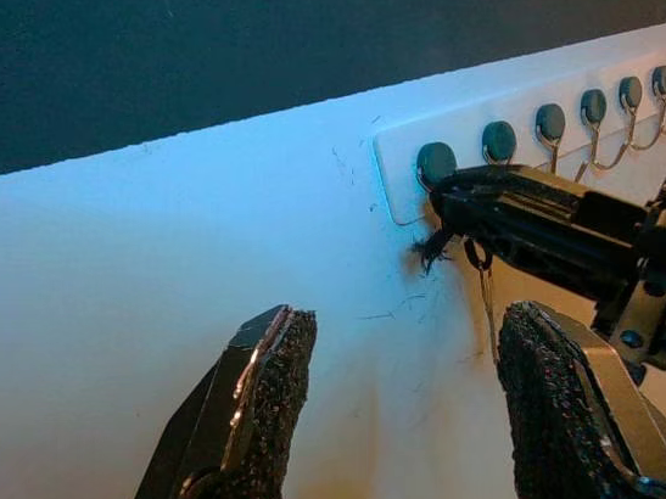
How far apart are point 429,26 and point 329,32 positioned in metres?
0.051

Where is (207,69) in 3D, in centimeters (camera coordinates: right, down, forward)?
(-4.1, -5.8, 16.4)

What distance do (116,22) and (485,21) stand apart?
16.1cm

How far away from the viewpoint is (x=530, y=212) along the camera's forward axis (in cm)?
16.9

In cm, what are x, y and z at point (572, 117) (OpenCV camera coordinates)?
(12.5, -6.9, 25.5)

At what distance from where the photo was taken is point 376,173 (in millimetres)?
188

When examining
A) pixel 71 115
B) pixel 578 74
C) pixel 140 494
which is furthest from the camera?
pixel 578 74

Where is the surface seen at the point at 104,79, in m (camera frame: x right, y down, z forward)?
(-0.067, -0.050, 0.149)

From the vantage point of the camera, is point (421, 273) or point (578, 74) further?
point (578, 74)

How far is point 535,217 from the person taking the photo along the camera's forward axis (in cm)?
16.8

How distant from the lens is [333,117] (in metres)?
0.180

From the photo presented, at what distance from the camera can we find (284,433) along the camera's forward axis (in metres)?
0.085

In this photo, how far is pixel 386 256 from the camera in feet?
0.626

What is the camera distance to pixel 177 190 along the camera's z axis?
0.488 feet

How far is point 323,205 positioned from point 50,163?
0.083m

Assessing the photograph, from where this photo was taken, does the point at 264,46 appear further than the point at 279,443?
Yes

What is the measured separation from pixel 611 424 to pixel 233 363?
5.7 centimetres

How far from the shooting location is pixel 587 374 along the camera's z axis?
7.4 cm

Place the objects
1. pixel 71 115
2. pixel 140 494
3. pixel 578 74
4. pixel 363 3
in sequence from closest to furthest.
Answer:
pixel 140 494 → pixel 71 115 → pixel 363 3 → pixel 578 74

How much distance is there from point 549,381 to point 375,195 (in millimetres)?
120

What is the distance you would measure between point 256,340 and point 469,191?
0.114 m

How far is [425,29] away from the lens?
0.692 feet
